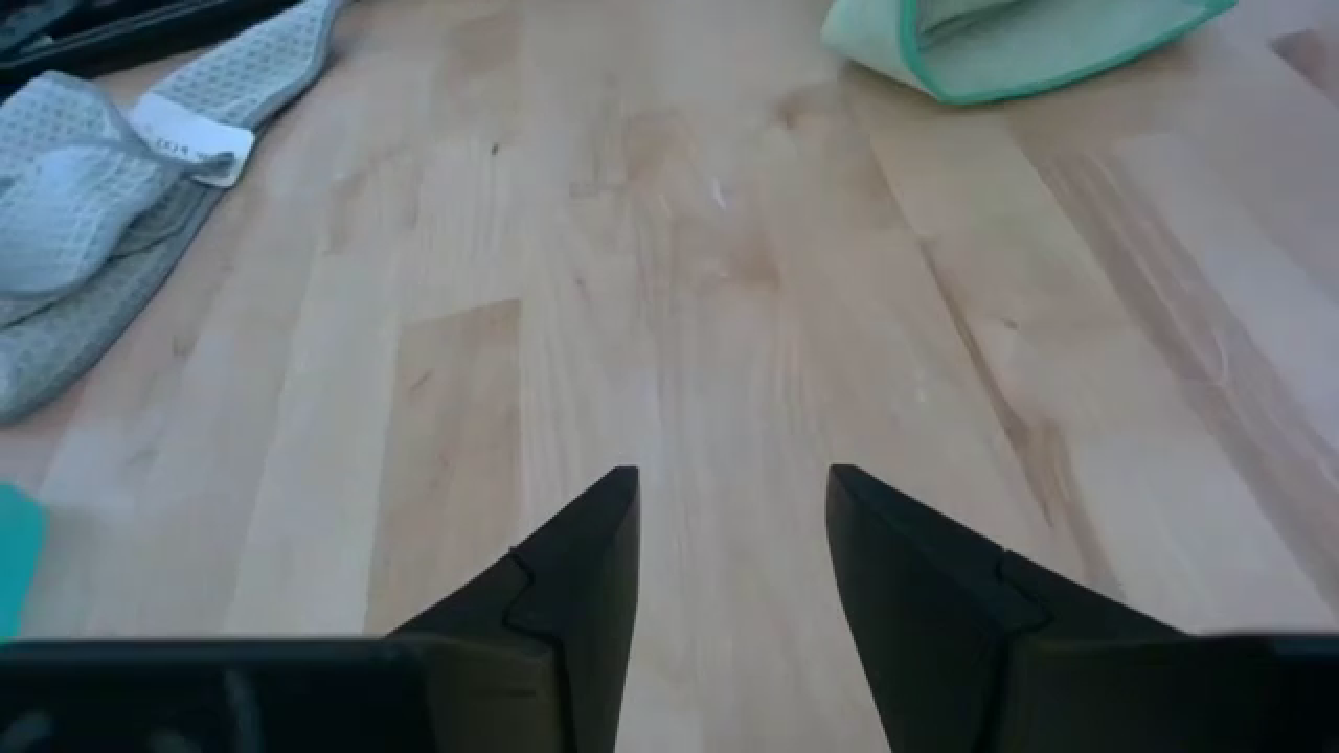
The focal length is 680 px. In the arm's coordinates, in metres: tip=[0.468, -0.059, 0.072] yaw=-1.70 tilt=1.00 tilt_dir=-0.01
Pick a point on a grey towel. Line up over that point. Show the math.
Grey towel: pixel (86, 210)
Going straight down, the gripper lands at: (776, 636)
Gap right in the picture ~ -0.280 m
Gap up in the picture ~ 0.186 m
Picture right, in the arm's axes = (cos(yaw), sin(yaw)) = (cos(-1.70), sin(-1.70)) = (-0.129, -0.992)
Picture up, in the arm's axes = (-sin(yaw), cos(yaw)) = (0.992, -0.129)
Move = gap right * picture right + gap up * picture up = -0.280 * (-0.129, -0.992) + 0.186 * (0.992, -0.129) = (0.221, 0.254) m
New position = tip + move = (0.468, -0.059) + (0.221, 0.254) = (0.689, 0.195) m
Length of the move = sqrt(0.221**2 + 0.254**2) = 0.337 m
Lined up to begin with (within 0.02 m)? 0.337 >= 0.02, so no
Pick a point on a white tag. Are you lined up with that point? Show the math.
White tag: pixel (187, 143)
Going straight down, the gripper lands at: (776, 636)
Gap right in the picture ~ -0.265 m
Gap up in the picture ~ 0.244 m
Picture right, in the arm's axes = (cos(yaw), sin(yaw)) = (cos(-1.70), sin(-1.70)) = (-0.129, -0.992)
Picture up, in the arm's axes = (-sin(yaw), cos(yaw)) = (0.992, -0.129)
Move = gap right * picture right + gap up * picture up = -0.265 * (-0.129, -0.992) + 0.244 * (0.992, -0.129) = (0.276, 0.231) m
New position = tip + move = (0.468, -0.059) + (0.276, 0.231) = (0.744, 0.172) m
Length of the move = sqrt(0.276**2 + 0.231**2) = 0.360 m
Lined up (within 0.02 m)? 0.360 >= 0.02, so no
